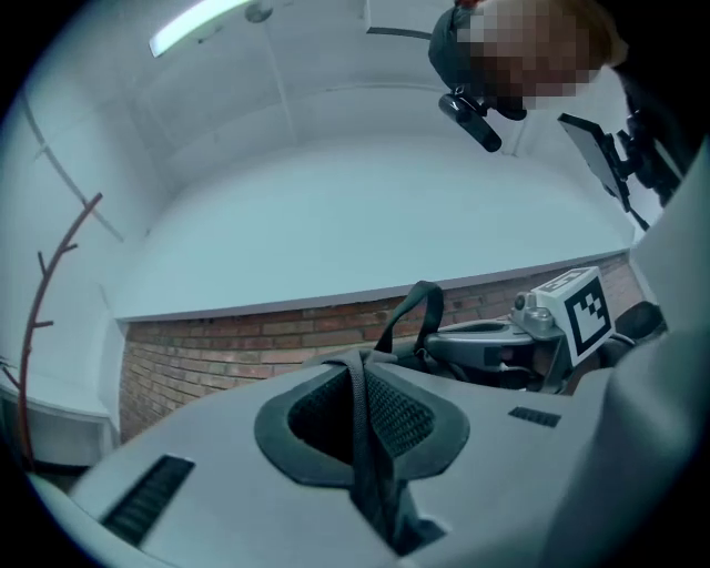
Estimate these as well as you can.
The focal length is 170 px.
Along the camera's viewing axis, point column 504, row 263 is 21.5 in out.
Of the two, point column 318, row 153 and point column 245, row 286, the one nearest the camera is point column 245, row 286.
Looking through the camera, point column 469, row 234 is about 24.9 in away.
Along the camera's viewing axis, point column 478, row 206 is 28.5 in out.
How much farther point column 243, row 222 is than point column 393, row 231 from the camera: 6.1 in.
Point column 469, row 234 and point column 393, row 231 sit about 13.4 in from each other.
